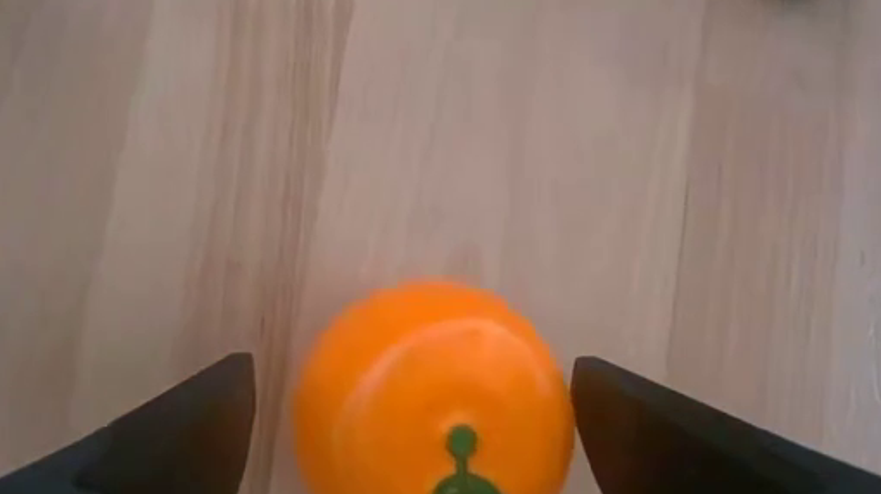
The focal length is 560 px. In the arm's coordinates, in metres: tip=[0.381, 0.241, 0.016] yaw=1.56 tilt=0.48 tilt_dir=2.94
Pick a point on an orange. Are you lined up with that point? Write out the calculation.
Orange: pixel (432, 413)
Spot straight below the gripper: (422, 384)
Error right in the picture ≈ -0.002 m
Error up in the picture ≈ -0.003 m
Picture right, in the arm's axes = (cos(yaw), sin(yaw)) = (cos(1.56), sin(1.56)) = (0.011, 1.000)
Picture up, in the arm's axes = (-sin(yaw), cos(yaw)) = (-1.000, 0.011)
Move = error right * picture right + error up * picture up = -0.002 * (0.011, 1.000) + (-0.003) * (-1.000, 0.011) = (0.003, -0.002) m
New position = tip + move = (0.381, 0.241) + (0.003, -0.002) = (0.384, 0.239) m
Distance to move = sqrt(0.003^2 + (-0.002)^2) = 0.004 m
Lined up (within 0.02 m)? 0.004 < 0.02, so yes
